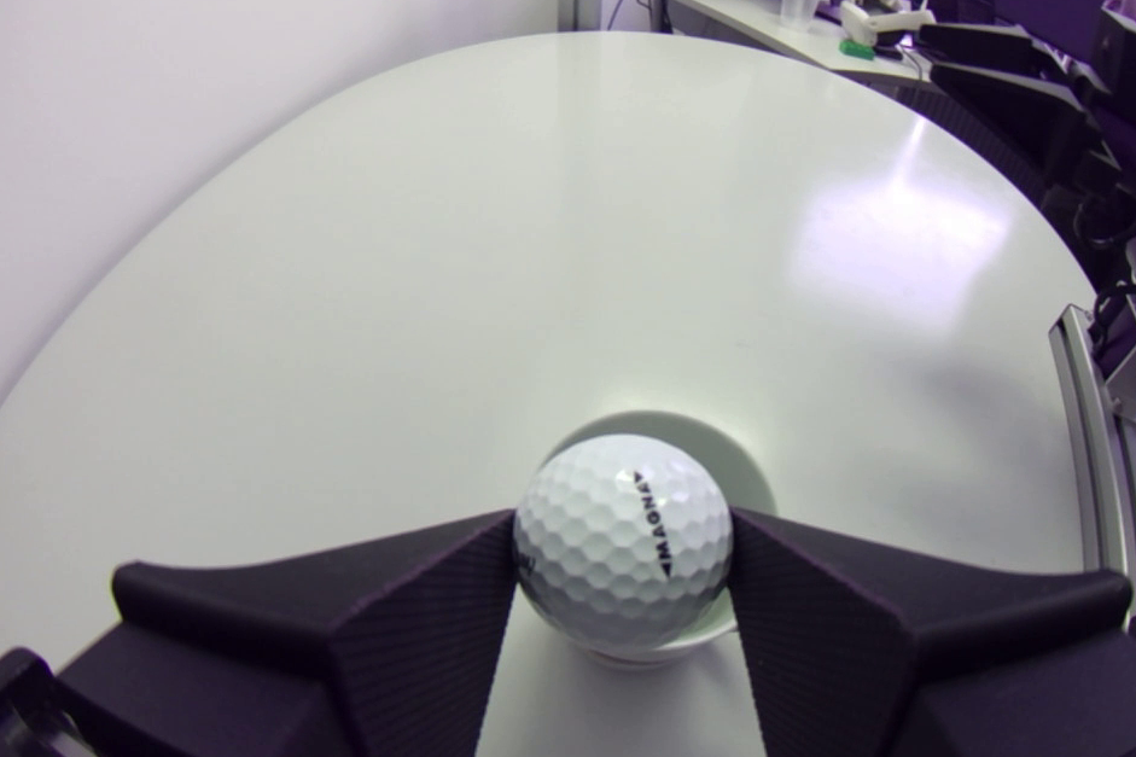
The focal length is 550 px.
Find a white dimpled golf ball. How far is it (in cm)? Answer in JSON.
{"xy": [623, 533], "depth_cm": 10.9}
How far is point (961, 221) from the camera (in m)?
0.474
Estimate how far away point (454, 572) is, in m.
0.089
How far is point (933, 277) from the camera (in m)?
0.408
